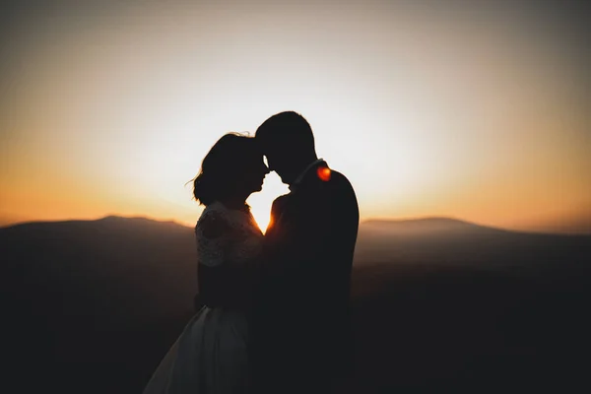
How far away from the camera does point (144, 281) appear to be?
23516 millimetres

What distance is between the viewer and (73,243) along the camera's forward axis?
1134 inches

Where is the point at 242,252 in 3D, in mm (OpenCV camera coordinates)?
(-436, 460, 2865)

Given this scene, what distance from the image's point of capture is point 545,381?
6258 millimetres

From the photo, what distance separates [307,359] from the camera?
7.86ft

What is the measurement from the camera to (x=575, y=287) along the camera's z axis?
10617mm

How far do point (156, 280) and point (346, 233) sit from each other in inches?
956

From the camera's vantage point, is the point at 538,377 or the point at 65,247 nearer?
the point at 538,377

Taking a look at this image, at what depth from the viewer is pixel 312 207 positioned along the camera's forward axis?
2359 millimetres

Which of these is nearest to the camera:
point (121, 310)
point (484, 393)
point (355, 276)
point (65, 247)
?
point (484, 393)

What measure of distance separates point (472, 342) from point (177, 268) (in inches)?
927

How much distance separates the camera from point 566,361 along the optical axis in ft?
22.4

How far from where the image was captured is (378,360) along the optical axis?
23.7 ft

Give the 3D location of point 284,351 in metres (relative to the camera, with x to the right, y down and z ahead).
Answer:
(-0.08, 1.05, 2.36)

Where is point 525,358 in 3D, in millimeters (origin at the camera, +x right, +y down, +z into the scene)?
(4580, 3207, 6898)

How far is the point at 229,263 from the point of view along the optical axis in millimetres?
2834

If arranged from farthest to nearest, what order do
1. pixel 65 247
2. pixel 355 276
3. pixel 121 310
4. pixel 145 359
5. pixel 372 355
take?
pixel 65 247
pixel 121 310
pixel 355 276
pixel 145 359
pixel 372 355

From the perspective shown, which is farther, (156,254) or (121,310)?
(156,254)

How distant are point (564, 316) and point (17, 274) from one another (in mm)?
26717

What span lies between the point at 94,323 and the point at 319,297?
1647cm

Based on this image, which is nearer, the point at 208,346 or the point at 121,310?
the point at 208,346

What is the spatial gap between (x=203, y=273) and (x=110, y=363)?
31.5 ft

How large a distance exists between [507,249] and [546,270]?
24947mm
